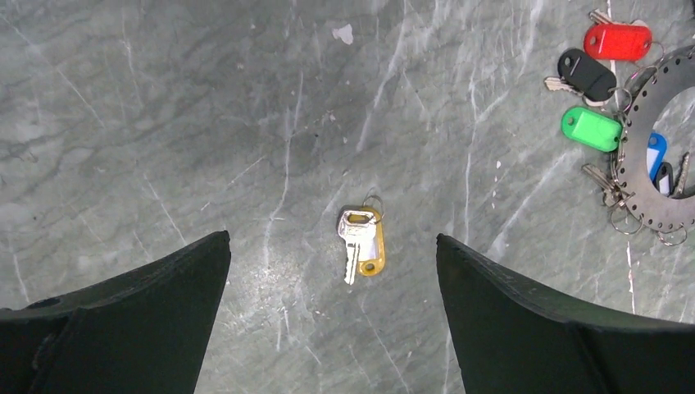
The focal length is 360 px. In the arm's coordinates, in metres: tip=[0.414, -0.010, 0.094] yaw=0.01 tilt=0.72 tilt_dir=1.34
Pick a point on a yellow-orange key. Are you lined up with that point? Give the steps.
Yellow-orange key: pixel (372, 250)
Spot straight below the gripper: (312, 201)
Error right in the image ~ 0.041 m
Error up in the image ~ -0.034 m
Image right, in the arm's axes = (cos(yaw), sin(yaw)) = (cos(0.01), sin(0.01)) = (1.000, 0.010)
Image up, in the arm's axes = (-sin(yaw), cos(yaw)) = (-0.010, 1.000)
Move = error right * image right + error up * image up = 0.041 * (1.000, 0.010) + (-0.034) * (-0.010, 1.000) = (0.041, -0.034) m
Target = tip + move = (0.414, -0.010) + (0.041, -0.034) = (0.455, -0.044) m
Length of the move = sqrt(0.041**2 + (-0.034)**2) = 0.053 m
Lined up (within 0.02 m)? 0.053 >= 0.02, so no
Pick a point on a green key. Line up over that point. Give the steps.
Green key: pixel (594, 130)
Spot straight below the gripper: (312, 201)
Error right in the image ~ 0.200 m
Error up in the image ~ 0.047 m
Image right, in the arm's axes = (cos(yaw), sin(yaw)) = (cos(0.01), sin(0.01)) = (1.000, 0.010)
Image up, in the arm's axes = (-sin(yaw), cos(yaw)) = (-0.010, 1.000)
Move = error right * image right + error up * image up = 0.200 * (1.000, 0.010) + 0.047 * (-0.010, 1.000) = (0.200, 0.049) m
Target = tip + move = (0.414, -0.010) + (0.200, 0.049) = (0.614, 0.039) m
Length of the move = sqrt(0.200**2 + 0.049**2) = 0.206 m
Lined up before moving (within 0.02 m)? 0.206 >= 0.02, so no
